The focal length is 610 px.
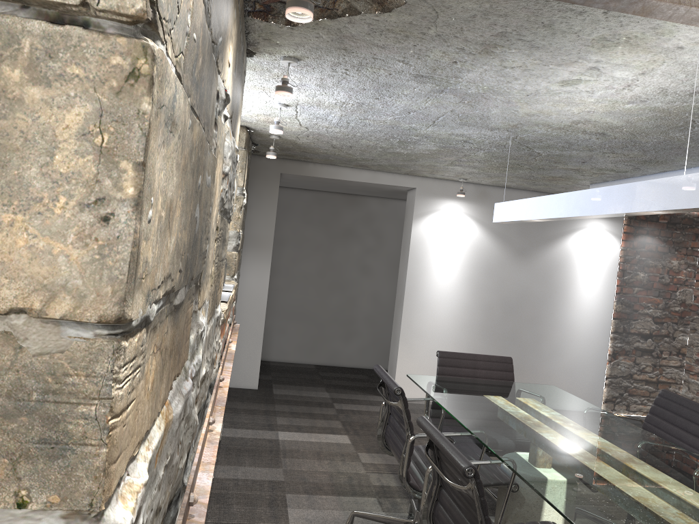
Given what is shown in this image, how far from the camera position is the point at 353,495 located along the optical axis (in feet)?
11.2

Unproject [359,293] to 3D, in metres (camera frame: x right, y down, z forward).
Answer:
(0.12, 0.37, 7.11)

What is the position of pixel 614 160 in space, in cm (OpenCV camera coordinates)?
(174, -67, 397)

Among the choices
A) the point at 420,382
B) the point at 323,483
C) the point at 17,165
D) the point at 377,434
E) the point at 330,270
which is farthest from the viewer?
the point at 330,270

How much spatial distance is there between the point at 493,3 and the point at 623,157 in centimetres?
243

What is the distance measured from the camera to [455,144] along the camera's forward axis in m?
4.00

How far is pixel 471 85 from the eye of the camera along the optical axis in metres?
2.64

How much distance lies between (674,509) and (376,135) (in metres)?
2.80

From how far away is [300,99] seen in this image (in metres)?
3.23

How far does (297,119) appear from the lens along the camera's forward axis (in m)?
3.76

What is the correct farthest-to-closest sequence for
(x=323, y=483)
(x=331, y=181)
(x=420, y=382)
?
(x=331, y=181) → (x=323, y=483) → (x=420, y=382)

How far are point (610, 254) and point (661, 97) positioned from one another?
3887mm

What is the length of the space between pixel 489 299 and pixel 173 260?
5.36 meters

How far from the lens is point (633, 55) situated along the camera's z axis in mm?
2081

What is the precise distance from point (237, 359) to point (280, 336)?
4.72ft

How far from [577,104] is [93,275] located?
264 centimetres

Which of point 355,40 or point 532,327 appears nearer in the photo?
point 355,40

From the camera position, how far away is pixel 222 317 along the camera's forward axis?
254 cm

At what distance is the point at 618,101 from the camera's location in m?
2.64

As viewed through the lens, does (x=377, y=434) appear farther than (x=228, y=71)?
Yes

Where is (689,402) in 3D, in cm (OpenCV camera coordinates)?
(163, 68, 291)

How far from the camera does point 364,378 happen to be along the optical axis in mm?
6611
